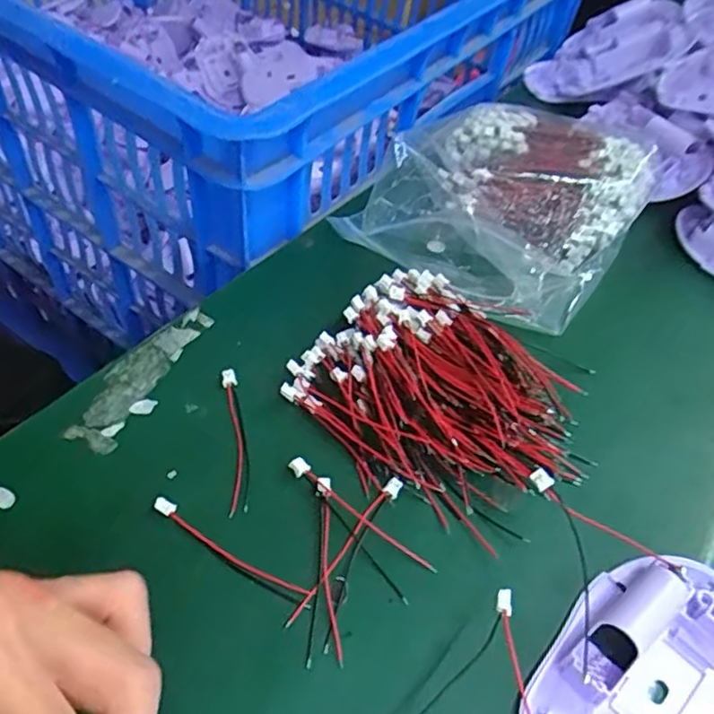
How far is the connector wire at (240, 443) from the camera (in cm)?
27.0
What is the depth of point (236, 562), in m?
0.235
